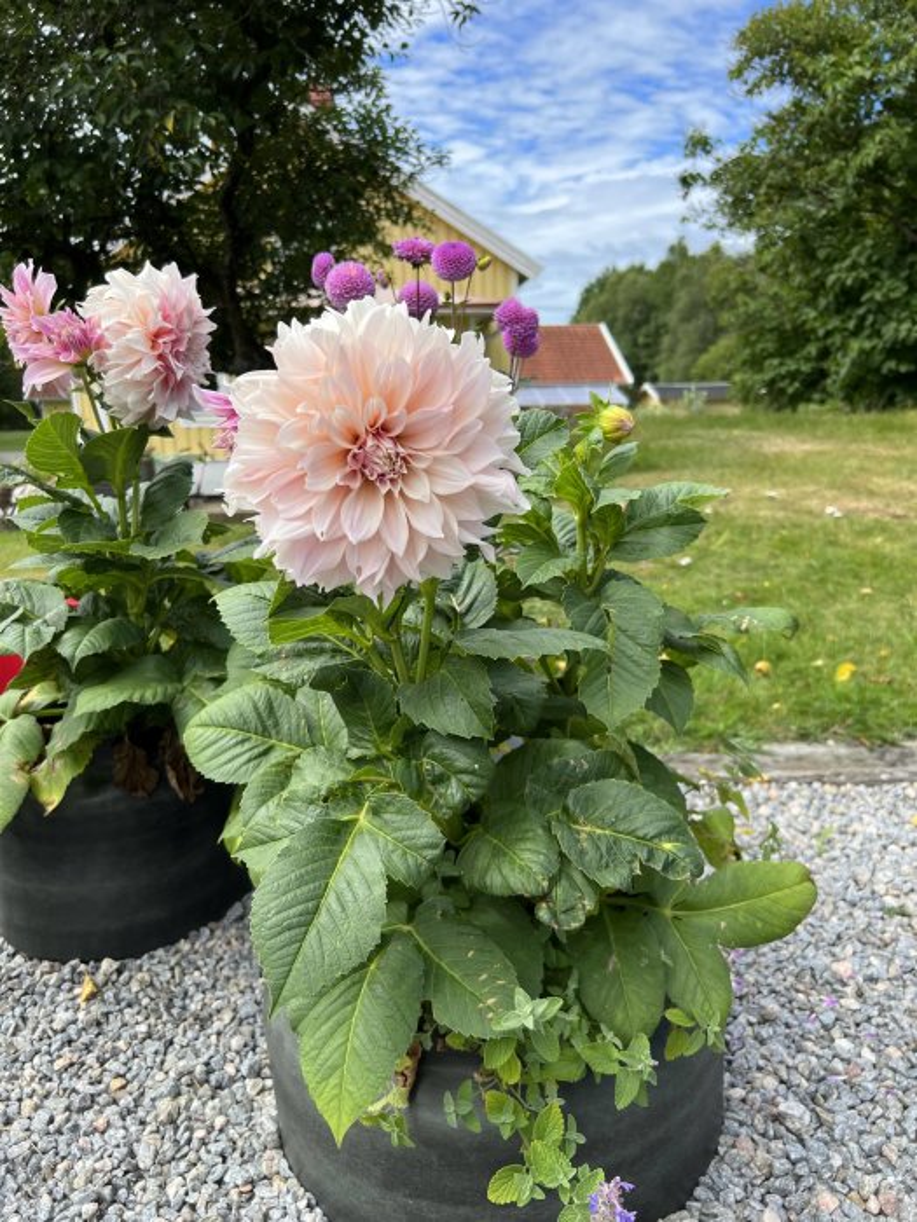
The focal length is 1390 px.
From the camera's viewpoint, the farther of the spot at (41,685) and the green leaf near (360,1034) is the spot at (41,685).
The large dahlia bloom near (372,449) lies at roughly 0.95 m from the camera.
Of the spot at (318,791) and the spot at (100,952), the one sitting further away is the spot at (100,952).
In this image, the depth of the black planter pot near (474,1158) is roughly 1.09 m.
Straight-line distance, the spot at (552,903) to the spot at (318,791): 0.20 m.
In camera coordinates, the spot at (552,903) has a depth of 1.08 m.
